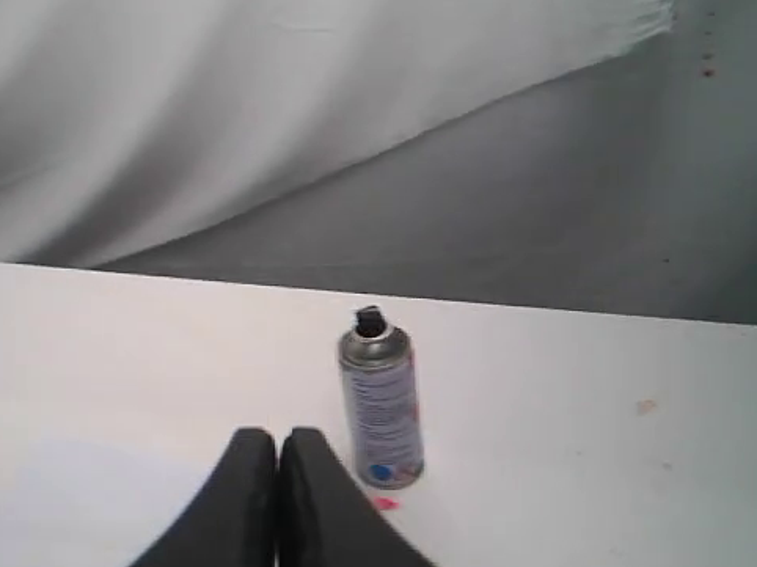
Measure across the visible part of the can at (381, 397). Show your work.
Real span ≈ 5.6 cm
Edge pixels: (346, 403), (417, 392)
Apparent span = sqrt((417 - 346)^2 + (403 - 392)^2) = 72 px
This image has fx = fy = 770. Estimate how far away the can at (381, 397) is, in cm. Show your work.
Distance = focal length * real span / apparent span = 770 * 5.6 / 72 = 59.9 cm
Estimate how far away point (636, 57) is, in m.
0.893
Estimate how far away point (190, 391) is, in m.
0.794
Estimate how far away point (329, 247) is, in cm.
119.4
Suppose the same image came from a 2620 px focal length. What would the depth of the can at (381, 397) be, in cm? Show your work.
Distance = focal length * real span / apparent span = 2620 * 5.6 / 72 = 203.8 cm
